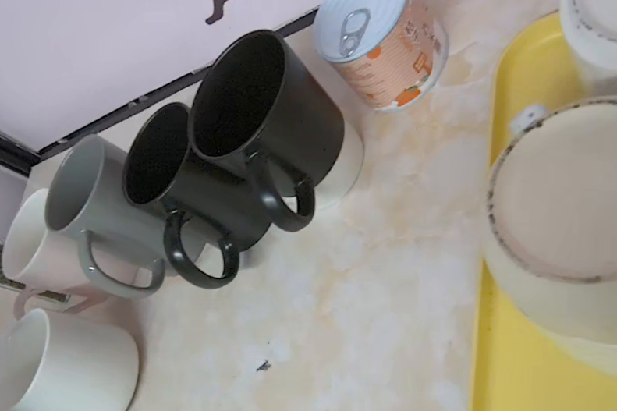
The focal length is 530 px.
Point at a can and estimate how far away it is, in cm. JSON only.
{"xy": [377, 31], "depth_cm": 33.5}
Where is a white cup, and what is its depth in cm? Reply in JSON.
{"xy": [70, 363], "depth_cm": 41.2}
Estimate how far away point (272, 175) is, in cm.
31.4
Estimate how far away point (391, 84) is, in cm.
35.8
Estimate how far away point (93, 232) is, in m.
0.40
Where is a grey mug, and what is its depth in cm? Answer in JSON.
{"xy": [91, 213], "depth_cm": 39.1}
